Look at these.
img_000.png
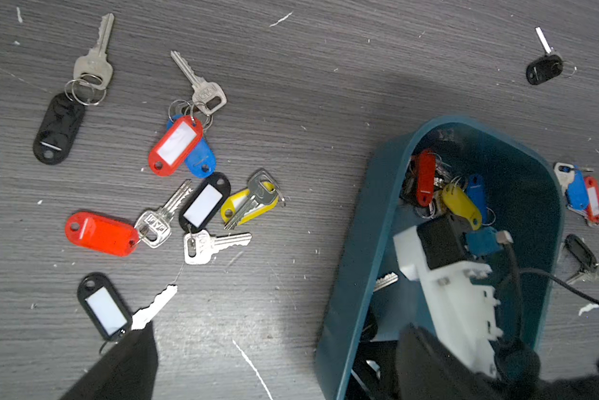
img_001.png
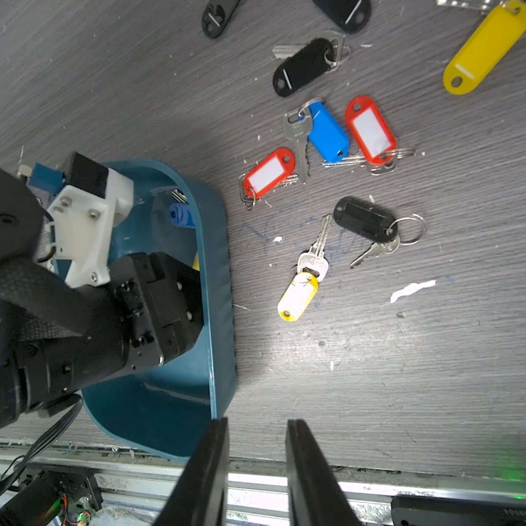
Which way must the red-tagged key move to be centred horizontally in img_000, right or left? right
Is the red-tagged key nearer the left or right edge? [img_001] right
